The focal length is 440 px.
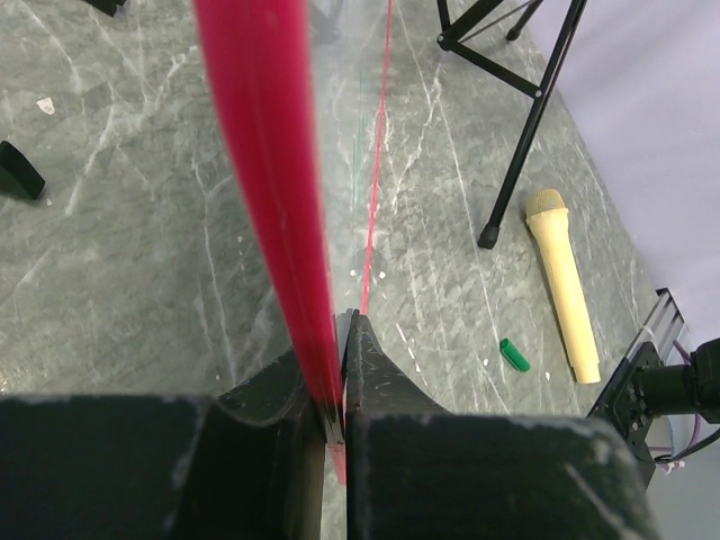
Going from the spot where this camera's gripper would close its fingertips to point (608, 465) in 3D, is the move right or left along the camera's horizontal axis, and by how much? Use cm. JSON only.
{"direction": "right", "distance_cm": 2.5}

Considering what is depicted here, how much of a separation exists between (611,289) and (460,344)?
376 mm

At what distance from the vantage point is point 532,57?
74.1 centimetres

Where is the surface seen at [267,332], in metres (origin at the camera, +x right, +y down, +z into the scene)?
(-0.062, 0.040, 0.299)

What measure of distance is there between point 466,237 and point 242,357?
28.1 cm

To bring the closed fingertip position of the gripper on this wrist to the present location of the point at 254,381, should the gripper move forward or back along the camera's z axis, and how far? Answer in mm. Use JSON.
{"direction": "back", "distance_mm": 59}

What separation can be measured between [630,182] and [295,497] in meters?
0.890

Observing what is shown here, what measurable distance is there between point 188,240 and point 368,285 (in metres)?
0.147

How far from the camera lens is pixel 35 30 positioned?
0.265 m

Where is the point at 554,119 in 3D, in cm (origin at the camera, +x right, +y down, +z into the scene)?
(32.1, -25.1, 71.8)

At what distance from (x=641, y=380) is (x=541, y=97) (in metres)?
0.407

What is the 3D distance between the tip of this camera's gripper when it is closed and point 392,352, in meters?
0.219

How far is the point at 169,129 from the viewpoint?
299mm

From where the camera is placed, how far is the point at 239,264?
0.987 feet

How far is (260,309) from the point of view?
0.988ft

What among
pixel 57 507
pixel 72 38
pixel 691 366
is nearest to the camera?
pixel 57 507

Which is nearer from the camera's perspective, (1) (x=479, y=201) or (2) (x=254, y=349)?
(2) (x=254, y=349)

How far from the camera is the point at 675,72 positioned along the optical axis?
687 mm

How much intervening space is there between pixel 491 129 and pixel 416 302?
30.4cm

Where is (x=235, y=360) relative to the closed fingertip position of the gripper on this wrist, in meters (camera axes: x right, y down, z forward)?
(-0.072, 0.038, 0.130)

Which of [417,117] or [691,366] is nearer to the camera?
[417,117]

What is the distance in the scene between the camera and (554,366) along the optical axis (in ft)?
1.639

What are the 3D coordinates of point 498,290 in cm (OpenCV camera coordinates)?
(15.2, 2.0, 47.7)

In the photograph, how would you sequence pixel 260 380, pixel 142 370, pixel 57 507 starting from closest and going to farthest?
1. pixel 57 507
2. pixel 260 380
3. pixel 142 370

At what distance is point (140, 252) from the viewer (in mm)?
263

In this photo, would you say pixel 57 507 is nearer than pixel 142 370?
Yes

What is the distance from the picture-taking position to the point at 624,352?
625mm
